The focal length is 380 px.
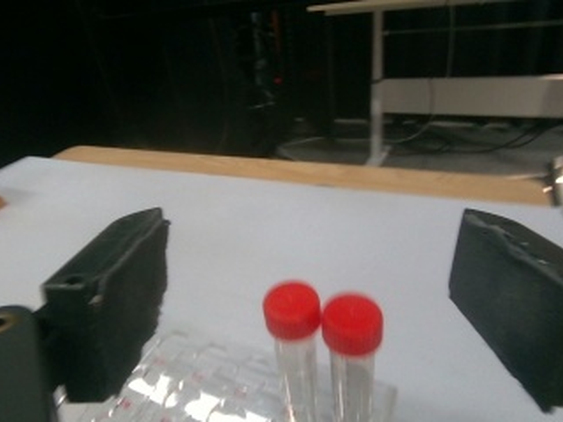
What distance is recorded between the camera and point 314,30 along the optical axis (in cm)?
168.2

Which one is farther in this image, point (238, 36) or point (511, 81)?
point (238, 36)

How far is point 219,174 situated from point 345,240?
10.35 inches

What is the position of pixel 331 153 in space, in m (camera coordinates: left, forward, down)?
(-0.258, 1.995, -0.297)

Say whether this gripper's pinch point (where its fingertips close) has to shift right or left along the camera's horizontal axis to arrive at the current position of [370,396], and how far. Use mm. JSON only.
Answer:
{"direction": "right", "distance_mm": 28}

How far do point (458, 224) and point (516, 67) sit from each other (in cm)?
174.3

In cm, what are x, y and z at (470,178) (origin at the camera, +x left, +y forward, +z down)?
(-23.1, 47.3, -4.0)

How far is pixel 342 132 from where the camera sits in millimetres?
2196

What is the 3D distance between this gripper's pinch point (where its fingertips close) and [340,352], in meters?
0.045

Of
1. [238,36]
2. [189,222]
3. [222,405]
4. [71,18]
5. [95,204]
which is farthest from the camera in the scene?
[238,36]

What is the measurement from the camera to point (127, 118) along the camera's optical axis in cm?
163.2

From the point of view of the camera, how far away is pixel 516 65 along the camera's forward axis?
1.722m

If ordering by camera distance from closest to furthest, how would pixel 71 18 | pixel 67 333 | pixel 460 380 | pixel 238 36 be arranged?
1. pixel 67 333
2. pixel 460 380
3. pixel 71 18
4. pixel 238 36

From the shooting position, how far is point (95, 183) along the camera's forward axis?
54.4 cm

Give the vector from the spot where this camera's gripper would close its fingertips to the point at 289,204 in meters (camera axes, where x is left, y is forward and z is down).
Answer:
(-0.003, 0.323, -0.013)

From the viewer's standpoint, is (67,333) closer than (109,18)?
Yes

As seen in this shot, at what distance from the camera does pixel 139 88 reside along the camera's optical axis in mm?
1597

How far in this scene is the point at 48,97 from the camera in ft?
4.610

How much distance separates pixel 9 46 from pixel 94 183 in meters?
1.077

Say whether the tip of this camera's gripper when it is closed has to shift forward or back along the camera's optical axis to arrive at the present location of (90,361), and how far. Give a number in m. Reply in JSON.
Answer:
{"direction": "back", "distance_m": 0.048}

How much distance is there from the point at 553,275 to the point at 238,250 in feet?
1.054

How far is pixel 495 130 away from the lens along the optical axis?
195.1 cm

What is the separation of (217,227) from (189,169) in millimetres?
212

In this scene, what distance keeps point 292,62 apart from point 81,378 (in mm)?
2231

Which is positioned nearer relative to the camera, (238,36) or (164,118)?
(164,118)

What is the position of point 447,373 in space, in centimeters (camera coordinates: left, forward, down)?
(-10.5, 24.3, 10.3)

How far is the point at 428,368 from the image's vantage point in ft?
0.813
